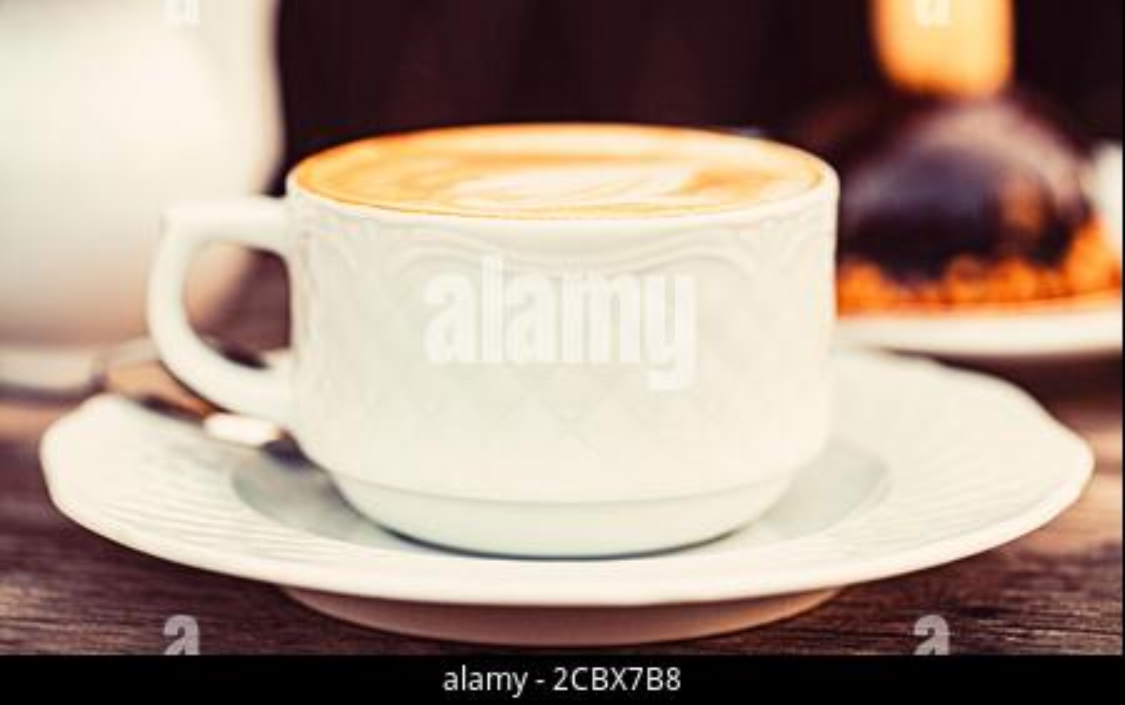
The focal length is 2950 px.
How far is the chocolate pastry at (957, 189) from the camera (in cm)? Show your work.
Edges: (837, 254), (1119, 254)
Actual size ≈ 6.3 cm
Size in the image = 1119 - 837 = 282 px
Distance from the camera = focal length * actual size / size in the image = 2950 * 6.3 / 282 = 65.9 cm
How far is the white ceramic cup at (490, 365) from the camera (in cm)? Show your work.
Edges: (144, 314), (836, 314)
Actual size ≈ 10.9 cm
Size in the image = 836 - 144 = 692 px
Distance from the camera = focal length * actual size / size in the image = 2950 * 10.9 / 692 = 46.5 cm
